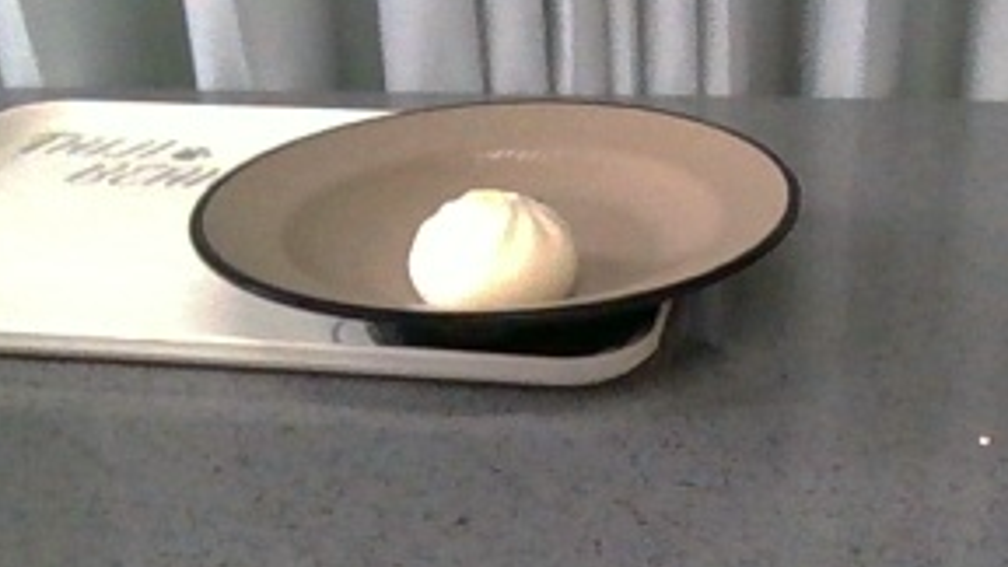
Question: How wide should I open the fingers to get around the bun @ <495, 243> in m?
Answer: 0.056

